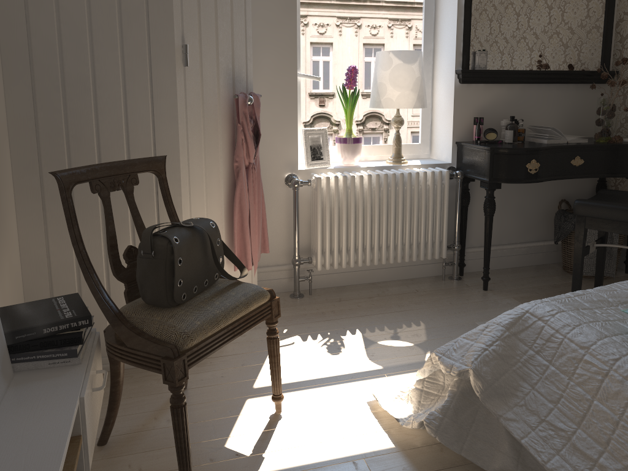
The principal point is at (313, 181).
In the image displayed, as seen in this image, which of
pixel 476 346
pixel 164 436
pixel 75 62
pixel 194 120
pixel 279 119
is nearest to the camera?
pixel 476 346

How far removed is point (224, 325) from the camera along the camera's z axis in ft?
5.35

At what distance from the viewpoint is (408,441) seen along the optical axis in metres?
1.76

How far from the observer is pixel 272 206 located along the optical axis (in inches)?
117

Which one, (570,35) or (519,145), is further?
(570,35)

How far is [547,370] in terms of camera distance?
145 cm

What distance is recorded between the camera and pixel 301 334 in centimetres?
253

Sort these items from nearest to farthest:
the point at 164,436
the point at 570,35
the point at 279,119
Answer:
the point at 164,436, the point at 279,119, the point at 570,35

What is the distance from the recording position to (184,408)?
148cm

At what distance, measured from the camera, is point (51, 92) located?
200cm

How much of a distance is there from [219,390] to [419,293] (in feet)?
4.52

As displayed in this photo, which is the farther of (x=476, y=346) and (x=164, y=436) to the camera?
(x=164, y=436)

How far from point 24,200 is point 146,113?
556 millimetres

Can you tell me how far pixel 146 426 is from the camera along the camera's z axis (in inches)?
72.5

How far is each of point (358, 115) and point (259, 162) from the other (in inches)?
36.2

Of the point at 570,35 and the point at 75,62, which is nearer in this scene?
the point at 75,62

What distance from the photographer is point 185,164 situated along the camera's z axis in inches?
86.6

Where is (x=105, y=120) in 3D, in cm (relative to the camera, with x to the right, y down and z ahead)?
(-80, -23, 207)

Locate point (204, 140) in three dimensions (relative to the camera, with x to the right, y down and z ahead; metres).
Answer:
(-0.46, -0.17, 2.30)

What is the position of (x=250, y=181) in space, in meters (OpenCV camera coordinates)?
(-0.29, 0.00, 2.50)

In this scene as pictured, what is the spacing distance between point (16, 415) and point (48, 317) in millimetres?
287

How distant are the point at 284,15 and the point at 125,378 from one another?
74.3 inches

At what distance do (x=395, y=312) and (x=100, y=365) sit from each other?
1.61 m
